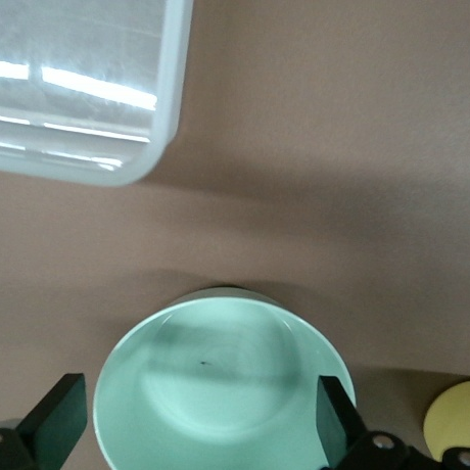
fingertips to the bowl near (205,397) - 64 millimetres
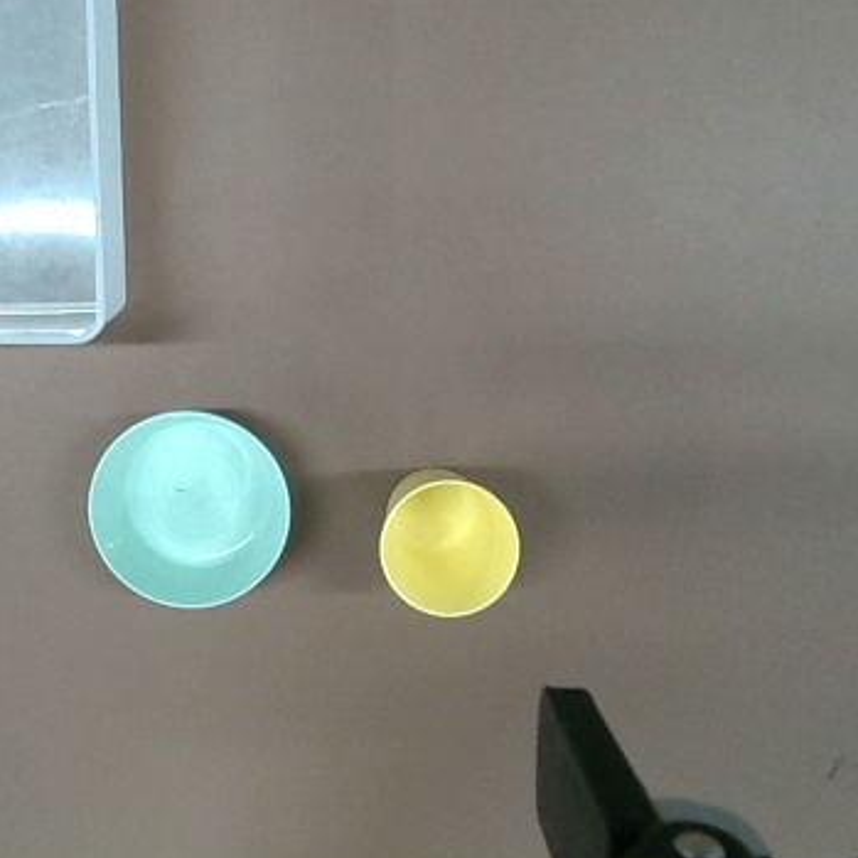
fingertips to the yellow cup - 444 millimetres
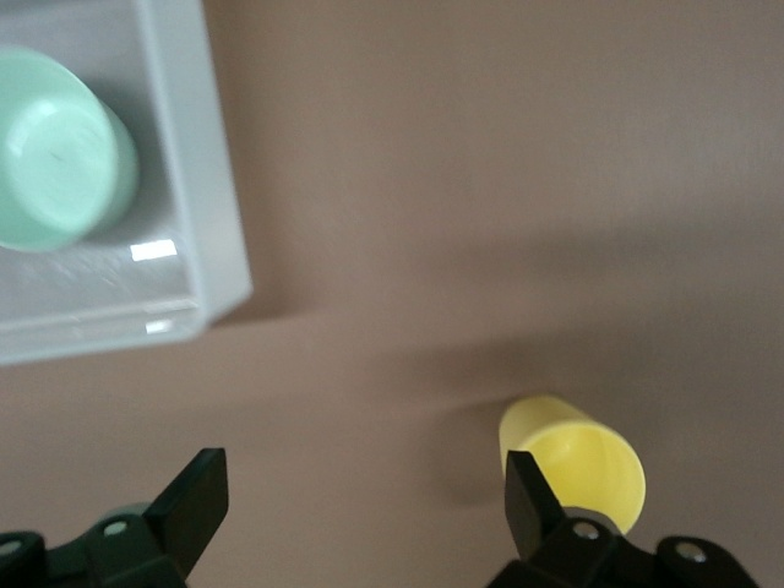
fingertips to the yellow cup - 220 millimetres
